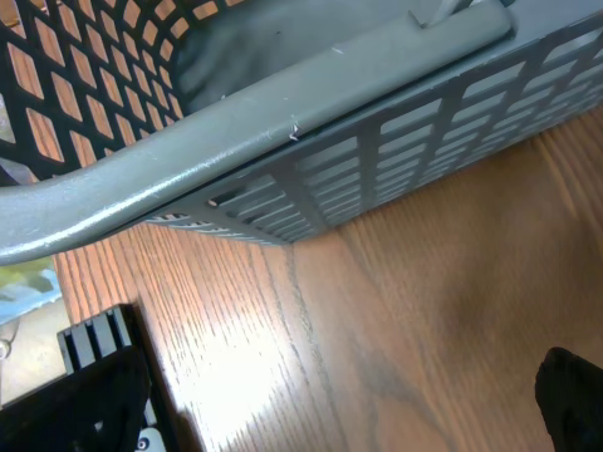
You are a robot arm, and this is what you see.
In terms of distance to the camera, between the point at (255, 422) and the point at (29, 372) the larger belongs to the point at (29, 372).
The nearer to the camera, of the point at (346, 330) and the point at (319, 114), is the point at (319, 114).
Looking through the camera, the point at (73, 87) is about 23.1 cm away.
Of the point at (302, 416) and the point at (313, 99), the one farther from the camera is the point at (302, 416).
